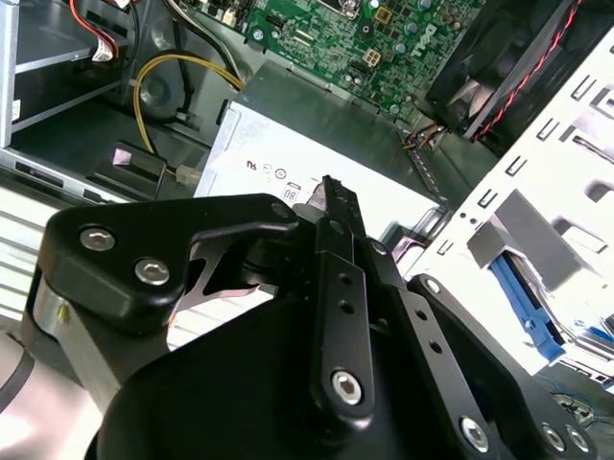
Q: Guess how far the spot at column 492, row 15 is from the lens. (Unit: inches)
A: 9.0 inches.
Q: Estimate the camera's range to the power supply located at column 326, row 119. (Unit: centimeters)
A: 25.8 centimeters.
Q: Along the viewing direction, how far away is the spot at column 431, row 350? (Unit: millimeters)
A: 79 millimeters.
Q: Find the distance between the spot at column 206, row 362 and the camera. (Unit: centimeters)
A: 6.6 centimeters.
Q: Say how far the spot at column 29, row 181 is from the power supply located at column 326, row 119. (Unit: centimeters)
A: 18.5 centimeters.
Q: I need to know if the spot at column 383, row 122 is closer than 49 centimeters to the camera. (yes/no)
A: Yes.
